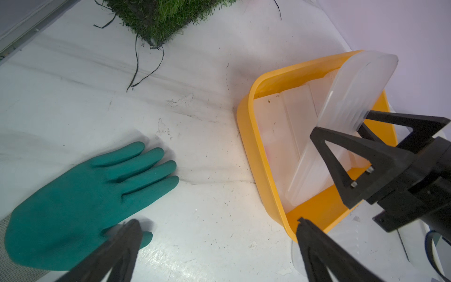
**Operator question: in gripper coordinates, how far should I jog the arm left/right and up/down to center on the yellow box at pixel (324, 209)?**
right: 7.1 inches, down: 5.6 inches

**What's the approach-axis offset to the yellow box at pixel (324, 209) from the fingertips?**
5.2 inches

